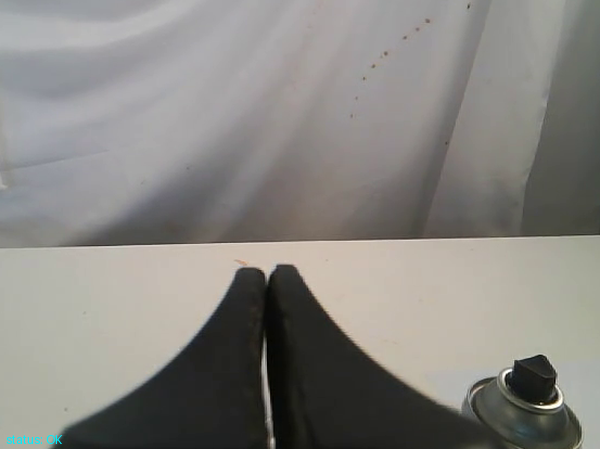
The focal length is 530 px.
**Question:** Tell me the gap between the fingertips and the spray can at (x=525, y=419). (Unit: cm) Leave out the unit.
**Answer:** 29.5

